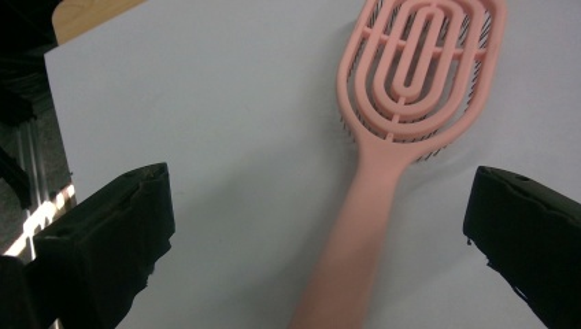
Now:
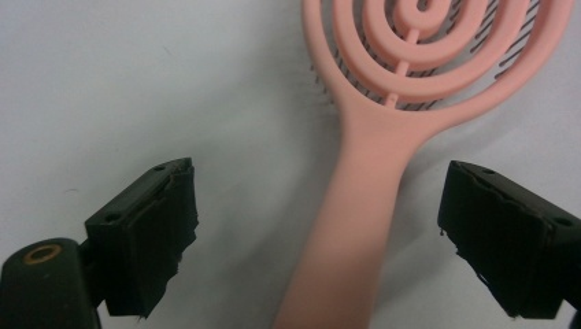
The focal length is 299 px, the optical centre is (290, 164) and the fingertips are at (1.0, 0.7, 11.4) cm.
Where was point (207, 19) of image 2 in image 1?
[274, 91]
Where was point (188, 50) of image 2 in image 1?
[260, 109]
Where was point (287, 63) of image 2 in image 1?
[324, 117]
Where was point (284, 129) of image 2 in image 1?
[321, 159]
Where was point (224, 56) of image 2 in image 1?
[283, 114]
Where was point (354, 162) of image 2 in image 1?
[364, 176]
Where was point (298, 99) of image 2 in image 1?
[331, 140]
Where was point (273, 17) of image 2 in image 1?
[317, 90]
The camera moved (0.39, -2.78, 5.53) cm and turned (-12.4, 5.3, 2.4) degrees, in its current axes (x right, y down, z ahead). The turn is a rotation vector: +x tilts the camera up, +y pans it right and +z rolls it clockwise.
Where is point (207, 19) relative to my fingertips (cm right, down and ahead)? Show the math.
Same point in image 1: (274, 91)
Lens distortion: small
With the camera's turn undone = (274, 91) rotated by (12.4, -5.3, -2.4) degrees = (239, 18)
Shift in x = 239 − 207 = 32 px
Pixels from centre = 239 − 290 = -51 px
Depth = (focal length × move right − pixels from centre × move ahead) / shift = (299 × 0.39 − (-51) × 5.53) / 32 = (116.61 − (-282.03)) / 32 = 398.64 / 32 = 12.5 cm
Right of the camera = (x − centre x) × depth / focal length = (207 − 290) × 12.5 / 299 = -3.5 cm
Down from the camera = (y − centre y) × depth / focal length = (19 − 164) × 12.5 / 299 = -6.1 cm
Offset = (right, down, depth) − fingertips = (-3.5, -6.1, 12.5) − (1.0, 0.7, 11.4) = (-4.5, -6.8, 1.1) cm
If I closed now, would that point be between the fingertips? no
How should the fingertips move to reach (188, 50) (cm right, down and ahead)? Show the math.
Same point in image 1: (260, 109)
Lens distortion: small
With the camera's turn undone = (260, 109) rotated by (12.4, -5.3, -2.4) degrees = (225, 39)
Shift in x = 225 − 188 = 37 px
Pixels from centre = 225 − 290 = -65 px
Depth = (focal length × move right − pixels from centre × move ahead) / shift = (299 × 0.39 − (-65) × 5.53) / 37 = (116.61 − (-359.45)) / 37 = 476.06 / 37 = 12.9 cm
Right of the camera = (x − centre x) × depth / focal length = (188 − 290) × 12.9 / 299 = -4.4 cm
Down from the camera = (y − centre y) × depth / focal length = (50 − 164) × 12.9 / 299 = -4.9 cm
Offset = (right, down, depth) − fingertips = (-4.4, -4.9, 12.9) − (1.0, 0.7, 11.4) = (-5.4, -5.6, 1.5) cm
If I closed now, would that point be between the fingertips? no
